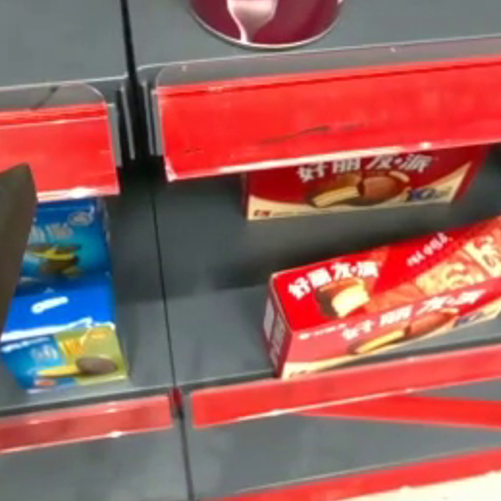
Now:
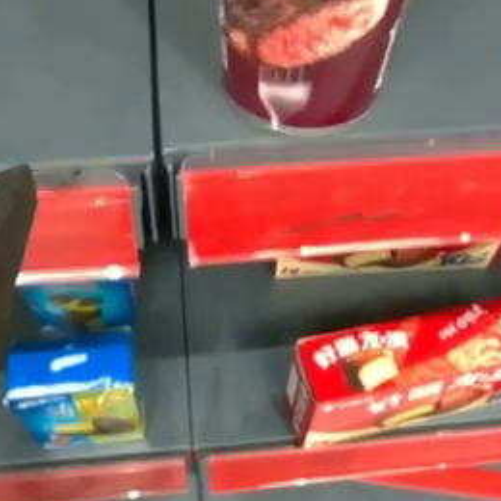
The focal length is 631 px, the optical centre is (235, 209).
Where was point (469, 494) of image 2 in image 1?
[439, 421]
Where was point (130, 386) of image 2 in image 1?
[111, 324]
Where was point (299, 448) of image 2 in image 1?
[277, 379]
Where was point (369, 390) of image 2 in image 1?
[342, 317]
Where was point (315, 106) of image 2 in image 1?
[281, 20]
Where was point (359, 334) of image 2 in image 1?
[331, 265]
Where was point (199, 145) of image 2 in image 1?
[171, 63]
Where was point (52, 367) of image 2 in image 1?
[34, 309]
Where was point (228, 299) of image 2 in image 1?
[202, 243]
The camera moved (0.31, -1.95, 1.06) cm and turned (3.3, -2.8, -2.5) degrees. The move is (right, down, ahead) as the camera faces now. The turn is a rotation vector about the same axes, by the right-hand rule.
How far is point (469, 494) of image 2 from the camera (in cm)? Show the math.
Same point in image 1: (439, 421)
Lens distortion: small
Without the rotation = (439, 421) rotated by (-3.3, 2.8, 2.5) degrees = (468, 476)
Shift in y = 476 - 494 = -18 px
Pixels from centre = 476 - 209 = 267 px
Depth = (focal length * move down - pixels from centre * move ahead) / shift = (631 * (-1.95) - 267 * 1.06) / (-18) = (-1230.45 - 283.02) / (-18) = -1513.47 / (-18) = 84.1 cm
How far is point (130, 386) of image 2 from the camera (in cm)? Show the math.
Same point in image 1: (111, 324)
Lens distortion: small
Without the rotation = (111, 324) rotated by (-3.3, 2.8, 2.5) degrees = (136, 356)
Shift in y = 356 - 386 = -30 px
Pixels from centre = 356 - 209 = 147 px
Depth = (focal length * move down - pixels from centre * move ahead) / shift = (631 * (-1.95) - 147 * 1.06) / (-30) = (-1230.45 - 155.82) / (-30) = -1386.27 / (-30) = 46.2 cm
